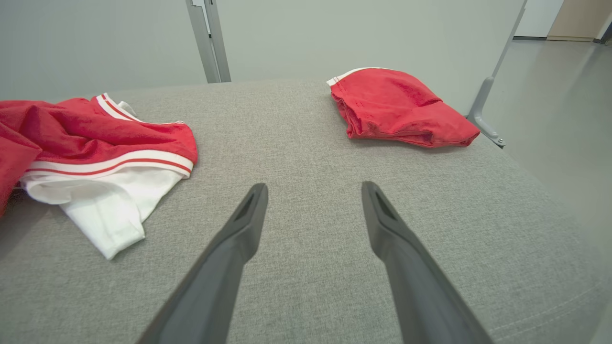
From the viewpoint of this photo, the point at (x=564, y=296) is 0.169 m away.
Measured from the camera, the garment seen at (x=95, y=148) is 0.223 m away.
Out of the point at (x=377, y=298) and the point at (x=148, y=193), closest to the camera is the point at (x=377, y=298).
